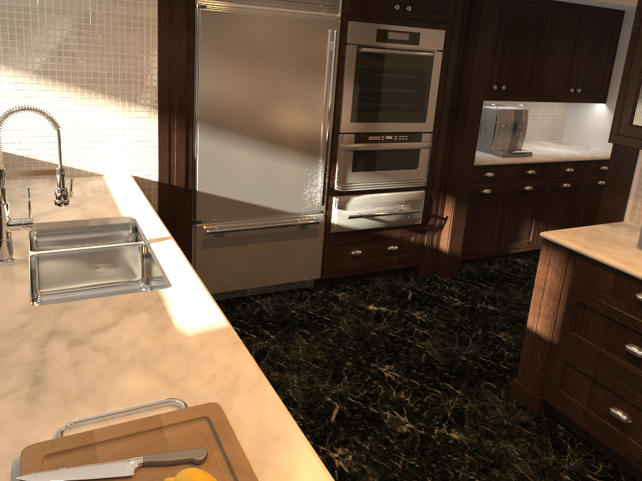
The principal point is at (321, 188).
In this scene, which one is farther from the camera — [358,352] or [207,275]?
[207,275]

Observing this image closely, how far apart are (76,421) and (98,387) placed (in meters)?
0.13

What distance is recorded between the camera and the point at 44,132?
2.84 meters

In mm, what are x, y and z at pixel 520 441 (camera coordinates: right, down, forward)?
(919, 1165, 2546)

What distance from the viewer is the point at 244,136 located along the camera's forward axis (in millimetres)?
3331

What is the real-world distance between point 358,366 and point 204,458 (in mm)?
2098

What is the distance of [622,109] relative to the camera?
259 centimetres

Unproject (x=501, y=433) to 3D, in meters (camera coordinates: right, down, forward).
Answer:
(0.84, 1.15, 2.59)

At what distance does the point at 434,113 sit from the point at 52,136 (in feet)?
8.06

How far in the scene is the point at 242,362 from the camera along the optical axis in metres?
1.40

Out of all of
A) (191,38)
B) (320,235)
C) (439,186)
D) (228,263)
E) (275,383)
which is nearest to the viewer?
(275,383)

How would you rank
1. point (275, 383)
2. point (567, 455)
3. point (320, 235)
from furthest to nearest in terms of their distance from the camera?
1. point (320, 235)
2. point (275, 383)
3. point (567, 455)

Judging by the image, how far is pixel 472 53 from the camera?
3.86m

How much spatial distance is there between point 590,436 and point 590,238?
2.99 ft

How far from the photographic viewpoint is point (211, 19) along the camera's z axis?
3063 millimetres

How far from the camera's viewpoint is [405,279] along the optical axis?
4.22 meters

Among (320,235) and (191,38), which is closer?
(191,38)

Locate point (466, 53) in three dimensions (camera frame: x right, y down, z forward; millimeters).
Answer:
(1030, -953, 3912)

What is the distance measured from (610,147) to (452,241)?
2.06 meters

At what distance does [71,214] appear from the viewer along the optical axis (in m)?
2.38

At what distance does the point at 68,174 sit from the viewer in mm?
2942

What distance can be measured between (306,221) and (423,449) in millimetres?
1622

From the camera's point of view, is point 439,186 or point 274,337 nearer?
point 274,337
